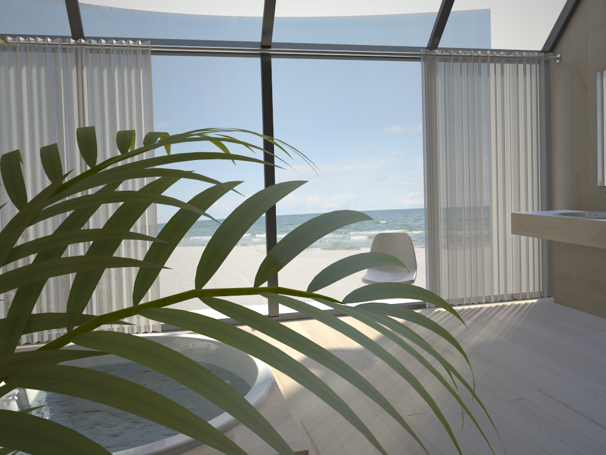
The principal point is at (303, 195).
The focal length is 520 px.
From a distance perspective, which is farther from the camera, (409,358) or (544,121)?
(544,121)

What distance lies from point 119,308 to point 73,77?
1.64m

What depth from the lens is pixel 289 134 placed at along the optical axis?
14.4 m

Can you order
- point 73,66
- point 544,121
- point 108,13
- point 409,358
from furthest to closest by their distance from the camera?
1. point 108,13
2. point 544,121
3. point 73,66
4. point 409,358

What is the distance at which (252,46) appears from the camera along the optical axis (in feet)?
13.0

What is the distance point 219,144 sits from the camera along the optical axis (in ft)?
2.15

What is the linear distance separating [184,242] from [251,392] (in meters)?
11.9

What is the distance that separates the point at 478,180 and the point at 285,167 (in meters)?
10.3

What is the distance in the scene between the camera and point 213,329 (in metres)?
0.29

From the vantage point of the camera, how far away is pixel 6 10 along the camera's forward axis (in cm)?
1174

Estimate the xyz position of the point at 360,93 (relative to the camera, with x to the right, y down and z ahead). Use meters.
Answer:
(1.57, -2.81, 14.43)

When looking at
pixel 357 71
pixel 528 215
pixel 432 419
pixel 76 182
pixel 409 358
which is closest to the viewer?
pixel 76 182

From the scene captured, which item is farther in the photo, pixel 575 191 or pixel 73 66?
pixel 575 191

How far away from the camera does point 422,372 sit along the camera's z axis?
9.61ft

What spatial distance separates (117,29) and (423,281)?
10.4 metres

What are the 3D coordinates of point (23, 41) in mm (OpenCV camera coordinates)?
(-1891, -1048, 3550)

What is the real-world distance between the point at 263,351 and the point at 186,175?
170 mm

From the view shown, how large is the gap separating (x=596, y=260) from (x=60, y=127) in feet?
13.1

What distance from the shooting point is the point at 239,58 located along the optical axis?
1415cm

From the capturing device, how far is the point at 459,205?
14.1ft

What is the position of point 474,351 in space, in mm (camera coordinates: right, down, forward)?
(1062, 963, 3247)

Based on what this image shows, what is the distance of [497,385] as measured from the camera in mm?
2710
